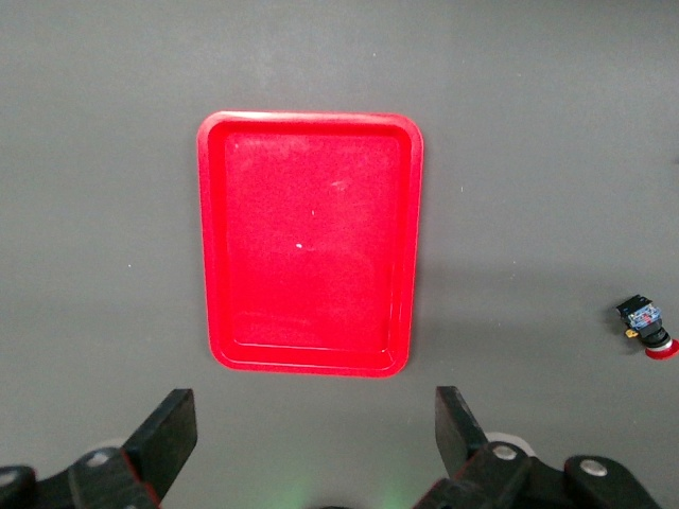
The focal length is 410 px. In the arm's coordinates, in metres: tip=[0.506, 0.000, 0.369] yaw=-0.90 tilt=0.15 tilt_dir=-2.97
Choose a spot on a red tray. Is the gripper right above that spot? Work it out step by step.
Red tray: at (310, 195)
Going straight down, the gripper lands at: (355, 243)
Error right in the picture ≈ -0.056 m
Error up in the picture ≈ 0.061 m
Picture right, in the arm's axes = (cos(yaw), sin(yaw)) = (cos(-0.90), sin(-0.90)) = (0.622, -0.783)
Picture up, in the arm's axes = (-sin(yaw), cos(yaw)) = (0.783, 0.622)
Move = error right × picture right + error up × picture up = -0.056 × (0.622, -0.783) + 0.061 × (0.783, 0.622) = (0.013, 0.082) m
Target = tip + move = (0.506, 0.000) + (0.013, 0.082) = (0.519, 0.082) m
Length of the move = √(0.013² + 0.082²) = 0.083 m
Lined up (within 0.02 m)? 0.083 ≥ 0.02, so no
